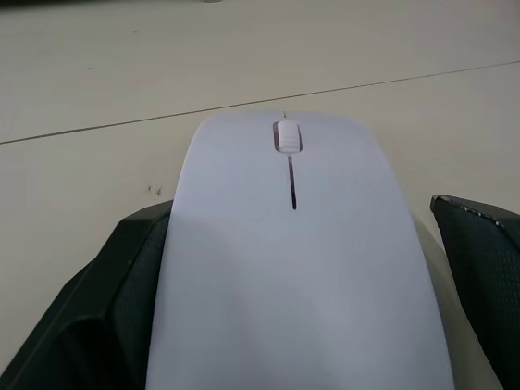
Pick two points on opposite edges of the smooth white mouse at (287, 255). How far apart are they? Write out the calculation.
True size ≈ 5.6 cm
Edges: (163, 255), (423, 255)
Apparent size = 423 − 163 = 260 px
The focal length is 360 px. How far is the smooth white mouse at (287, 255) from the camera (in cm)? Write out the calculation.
Depth = focal length × true size ÷ apparent size = 360 × 5.6 ÷ 260 = 7.8 cm
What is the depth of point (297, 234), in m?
0.08
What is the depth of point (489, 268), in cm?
7.5
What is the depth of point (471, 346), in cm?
7.9
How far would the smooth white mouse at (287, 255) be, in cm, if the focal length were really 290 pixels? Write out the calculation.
Depth = focal length × true size ÷ apparent size = 290 × 5.6 ÷ 260 = 6.2 cm
